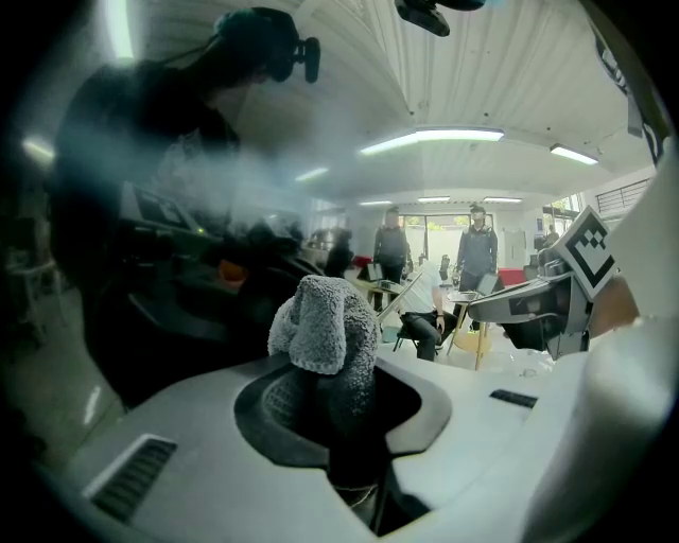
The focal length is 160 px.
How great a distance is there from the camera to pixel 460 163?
256.1cm

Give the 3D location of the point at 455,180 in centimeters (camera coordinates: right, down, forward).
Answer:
(294.1, -228.6, 324.1)

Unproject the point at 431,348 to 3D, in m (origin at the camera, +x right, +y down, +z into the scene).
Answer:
(0.783, 0.669, 1.188)

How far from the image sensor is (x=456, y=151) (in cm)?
221.1

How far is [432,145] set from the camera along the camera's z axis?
7.282 ft

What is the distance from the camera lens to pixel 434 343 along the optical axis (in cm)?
121.0

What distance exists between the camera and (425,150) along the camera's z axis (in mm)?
2379

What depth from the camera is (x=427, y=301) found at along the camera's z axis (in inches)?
58.17

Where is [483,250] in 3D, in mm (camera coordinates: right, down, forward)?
(1886, -260, 1691)

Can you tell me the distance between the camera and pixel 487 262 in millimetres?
1672

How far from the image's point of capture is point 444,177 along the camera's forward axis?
321.9 cm

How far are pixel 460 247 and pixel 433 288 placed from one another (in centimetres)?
98.0

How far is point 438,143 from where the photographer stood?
212.5 centimetres
